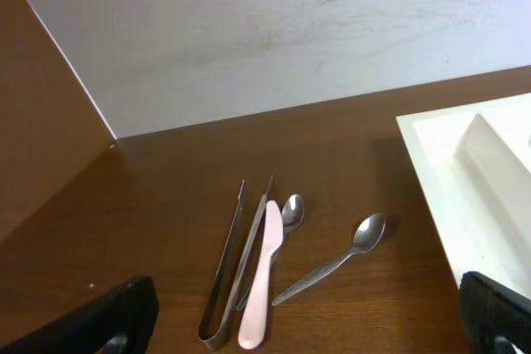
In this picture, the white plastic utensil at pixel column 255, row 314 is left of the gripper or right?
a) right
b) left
b
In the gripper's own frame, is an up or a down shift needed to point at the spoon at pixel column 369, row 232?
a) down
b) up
a
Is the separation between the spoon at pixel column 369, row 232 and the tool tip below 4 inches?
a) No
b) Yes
a
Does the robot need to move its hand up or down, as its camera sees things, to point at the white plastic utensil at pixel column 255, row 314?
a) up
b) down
b
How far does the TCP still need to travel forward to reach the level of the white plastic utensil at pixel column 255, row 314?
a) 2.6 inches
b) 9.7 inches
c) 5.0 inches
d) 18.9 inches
c
